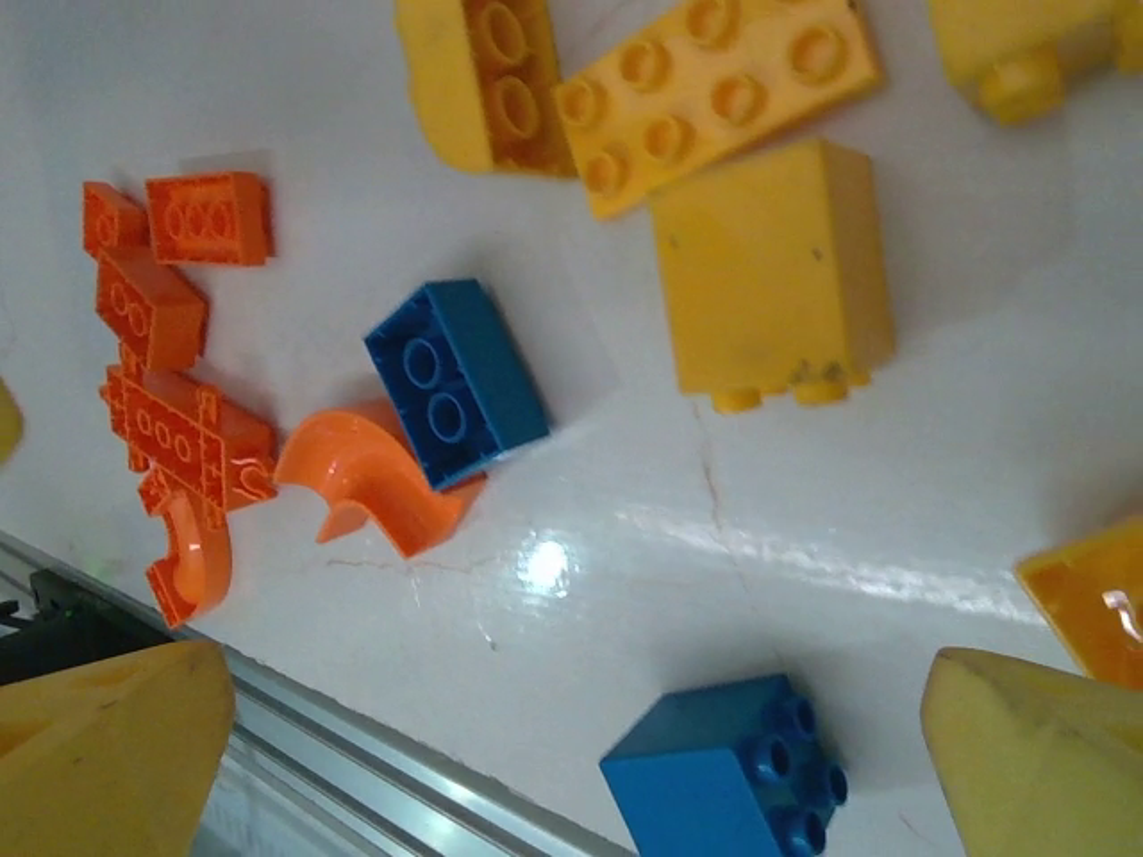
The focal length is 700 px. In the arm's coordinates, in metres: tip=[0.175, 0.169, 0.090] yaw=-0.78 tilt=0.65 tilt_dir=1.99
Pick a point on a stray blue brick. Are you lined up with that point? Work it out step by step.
Stray blue brick: at (724, 772)
Going straight down, the gripper lands at: (784, 509)
Gap right in the picture ≈ 0.001 m
Gap up in the picture ≈ -0.048 m
Picture right, in the arm's axes = (cos(yaw), sin(yaw)) = (cos(-0.78), sin(-0.78)) = (0.711, -0.703)
Picture up, in the arm's axes = (-sin(yaw), cos(yaw)) = (0.703, 0.711)
Move = gap right * picture right + gap up * picture up = 0.001 * (0.711, -0.703) + (-0.048) * (0.703, 0.711) = (-0.033, -0.035) m
Goal = tip + move = (0.175, 0.169) + (-0.033, -0.035) = (0.142, 0.134) m
Distance to move = sqrt((-0.033)^2 + (-0.035)^2) = 0.048 m
Lined up (within 0.02 m)? 0.048 >= 0.02, so no
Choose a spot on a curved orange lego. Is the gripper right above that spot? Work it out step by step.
Curved orange lego: at (347, 454)
Going straight down, the gripper lands at: (784, 509)
Gap right in the picture ≈ -0.143 m
Gap up in the picture ≈ -0.009 m (measured in the arm's xy plane; from this camera angle, the point appears above the landing spot)
Picture right, in the arm's axes = (cos(yaw), sin(yaw)) = (cos(-0.78), sin(-0.78)) = (0.711, -0.703)
Picture up, in the arm's axes = (-sin(yaw), cos(yaw)) = (0.703, 0.711)
Move = gap right * picture right + gap up * picture up = -0.143 * (0.711, -0.703) + (-0.009) * (0.703, 0.711) = (-0.108, 0.094) m
Goal = tip + move = (0.175, 0.169) + (-0.108, 0.094) = (0.067, 0.263) m
Distance to move = sqrt((-0.108)^2 + 0.094^2) = 0.143 m
Lined up (within 0.02 m)? 0.143 >= 0.02, so no
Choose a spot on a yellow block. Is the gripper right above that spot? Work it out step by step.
Yellow block: at (772, 268)
Going straight down, the gripper lands at: (784, 509)
Gap right in the picture ≈ 0.005 m
Gap up in the picture ≈ 0.053 m
Picture right, in the arm's axes = (cos(yaw), sin(yaw)) = (cos(-0.78), sin(-0.78)) = (0.711, -0.703)
Picture up, in the arm's axes = (-sin(yaw), cos(yaw)) = (0.703, 0.711)
Move = gap right * picture right + gap up * picture up = 0.005 * (0.711, -0.703) + 0.053 * (0.703, 0.711) = (0.041, 0.034) m
Goal = tip + move = (0.175, 0.169) + (0.041, 0.034) = (0.216, 0.203) m
Distance to move = sqrt(0.041^2 + 0.034^2) = 0.053 m
Lined up (within 0.02 m)? 0.053 >= 0.02, so no
